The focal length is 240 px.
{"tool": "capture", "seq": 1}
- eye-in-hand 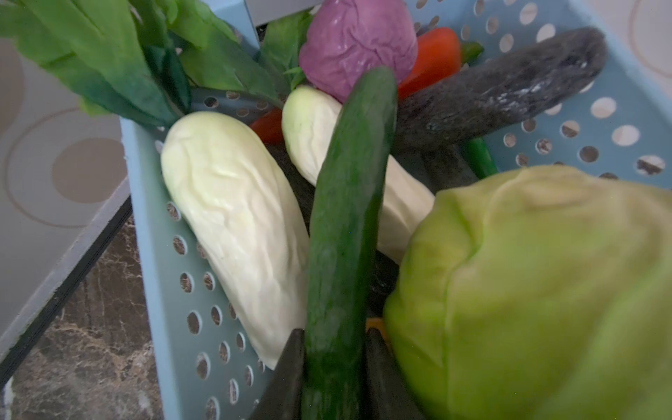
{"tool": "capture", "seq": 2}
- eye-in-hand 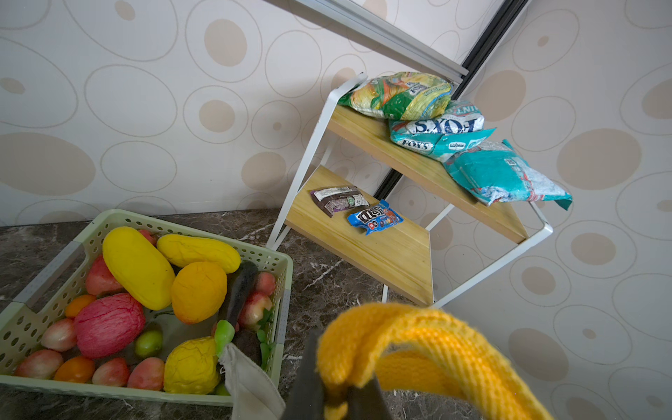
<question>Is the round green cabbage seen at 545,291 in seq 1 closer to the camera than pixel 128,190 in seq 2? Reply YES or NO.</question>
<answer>YES</answer>
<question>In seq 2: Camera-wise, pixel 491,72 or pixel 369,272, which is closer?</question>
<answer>Pixel 369,272</answer>
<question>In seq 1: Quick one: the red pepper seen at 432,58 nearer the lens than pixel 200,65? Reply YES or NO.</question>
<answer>NO</answer>
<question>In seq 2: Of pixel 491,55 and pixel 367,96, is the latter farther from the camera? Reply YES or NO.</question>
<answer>NO</answer>
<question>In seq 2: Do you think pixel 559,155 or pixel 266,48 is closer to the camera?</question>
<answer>Pixel 266,48</answer>
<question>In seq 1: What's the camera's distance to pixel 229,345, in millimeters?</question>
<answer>105 mm</answer>
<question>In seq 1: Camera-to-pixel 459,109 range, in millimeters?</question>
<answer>117 mm</answer>
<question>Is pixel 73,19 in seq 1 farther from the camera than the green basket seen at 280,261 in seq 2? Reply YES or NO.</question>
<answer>NO</answer>
